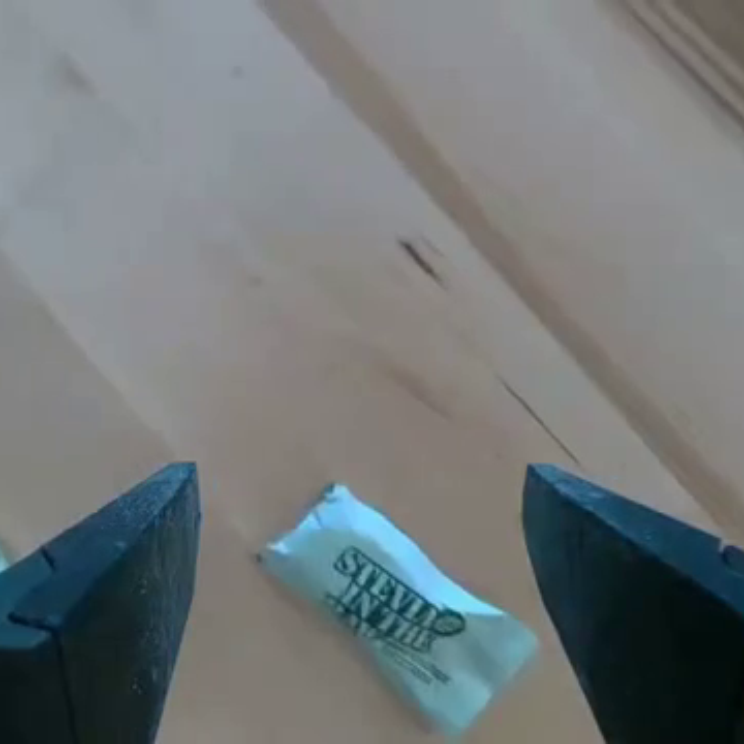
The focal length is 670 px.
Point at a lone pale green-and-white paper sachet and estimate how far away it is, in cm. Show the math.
Location: (397, 606)
Opposite edges: (306, 514), (497, 691)
Size in pixels = sqrt((497 - 306)^2 + (691 - 514)^2) = 260 px
Physical size: about 6.0 cm
Depth = focal length * physical size / size in pixels = 670 * 6.0 / 260 = 15.5 cm
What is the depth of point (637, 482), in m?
0.158
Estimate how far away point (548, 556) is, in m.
0.097
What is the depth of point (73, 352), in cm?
16.4
